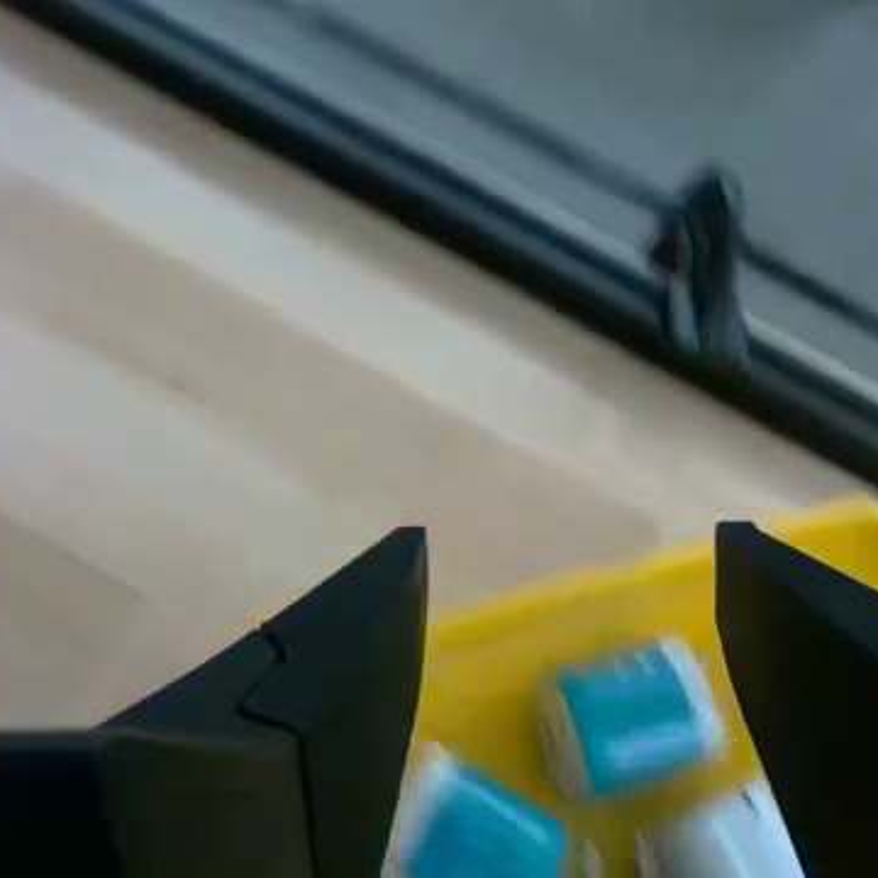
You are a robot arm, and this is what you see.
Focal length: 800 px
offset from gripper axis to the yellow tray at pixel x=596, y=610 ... 0.011 m to the right / 0.062 m down
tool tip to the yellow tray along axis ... 0.084 m
